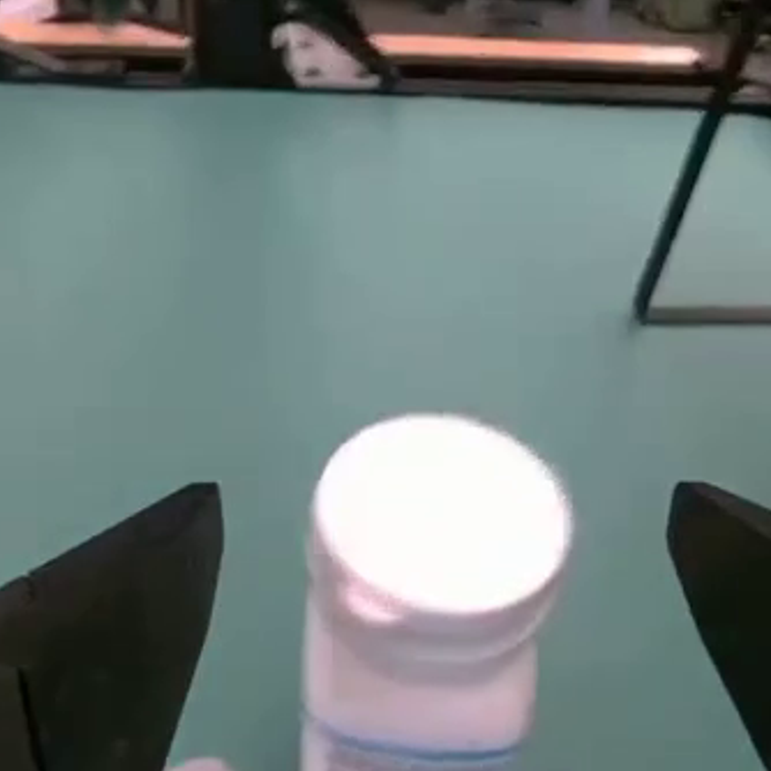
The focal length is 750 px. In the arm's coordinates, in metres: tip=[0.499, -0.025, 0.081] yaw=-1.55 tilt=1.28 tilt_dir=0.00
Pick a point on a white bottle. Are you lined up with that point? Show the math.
White bottle: at (430, 587)
Going straight down, the gripper lands at: (443, 515)
Gap right in the picture ~ -0.002 m
Gap up in the picture ~ -0.010 m
Picture right, in the arm's axes = (cos(yaw), sin(yaw)) = (cos(-1.55), sin(-1.55)) = (0.021, -1.000)
Picture up, in the arm's axes = (-sin(yaw), cos(yaw)) = (1.000, 0.021)
Move = gap right * picture right + gap up * picture up = -0.002 * (0.021, -1.000) + (-0.010) * (1.000, 0.021) = (-0.010, 0.002) m
Target = tip + move = (0.499, -0.025) + (-0.010, 0.002) = (0.489, -0.023) m
Length of the move = sqrt((-0.010)**2 + 0.002**2) = 0.010 m
Lined up (within 0.02 m)? 0.010 < 0.02, so yes
